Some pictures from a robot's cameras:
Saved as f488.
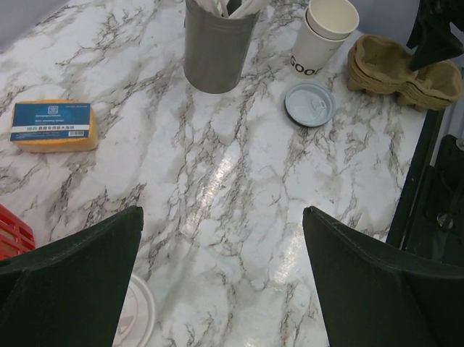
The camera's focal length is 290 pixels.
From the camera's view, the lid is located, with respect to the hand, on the right.
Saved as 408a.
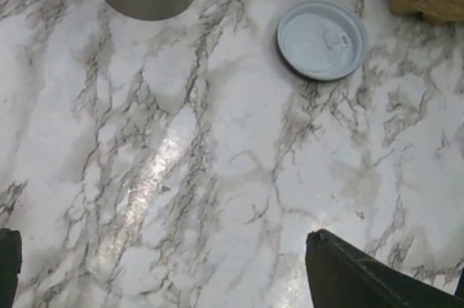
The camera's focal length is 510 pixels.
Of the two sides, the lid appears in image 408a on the right.
